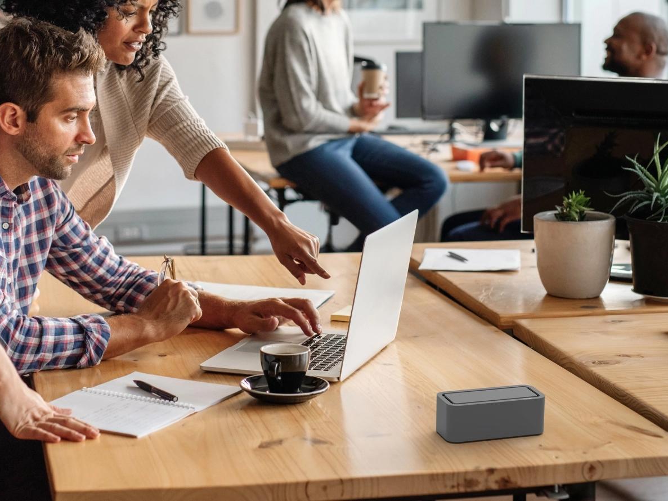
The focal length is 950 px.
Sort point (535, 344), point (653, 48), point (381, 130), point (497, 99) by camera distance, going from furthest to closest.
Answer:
point (381, 130) > point (497, 99) > point (653, 48) > point (535, 344)

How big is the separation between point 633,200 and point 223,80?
4.42 m

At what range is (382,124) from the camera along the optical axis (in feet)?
20.4

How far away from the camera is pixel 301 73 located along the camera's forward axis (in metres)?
3.73

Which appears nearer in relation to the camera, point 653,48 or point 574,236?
point 574,236

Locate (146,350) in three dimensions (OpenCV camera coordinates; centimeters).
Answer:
(-31, 16, 155)

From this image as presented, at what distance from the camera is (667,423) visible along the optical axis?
1.20 metres

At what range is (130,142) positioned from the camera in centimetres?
208

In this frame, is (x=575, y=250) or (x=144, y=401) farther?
(x=575, y=250)

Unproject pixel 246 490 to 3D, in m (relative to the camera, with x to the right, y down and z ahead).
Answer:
(-0.09, 0.26, 1.01)

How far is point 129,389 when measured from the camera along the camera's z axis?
1.34m

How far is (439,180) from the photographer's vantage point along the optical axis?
12.7ft

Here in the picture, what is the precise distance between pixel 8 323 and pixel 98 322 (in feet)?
0.47

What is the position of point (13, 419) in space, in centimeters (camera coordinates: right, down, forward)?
(-41, 21, 119)

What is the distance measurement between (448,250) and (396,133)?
2.83 meters

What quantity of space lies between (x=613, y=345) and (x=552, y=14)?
479 centimetres

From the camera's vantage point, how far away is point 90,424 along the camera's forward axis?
118 centimetres

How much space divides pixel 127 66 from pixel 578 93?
97 centimetres

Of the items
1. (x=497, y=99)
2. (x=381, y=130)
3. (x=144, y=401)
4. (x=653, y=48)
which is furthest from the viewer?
(x=381, y=130)

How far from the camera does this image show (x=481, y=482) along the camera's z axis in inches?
41.7

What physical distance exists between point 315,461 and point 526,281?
3.34 ft

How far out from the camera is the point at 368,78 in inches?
155
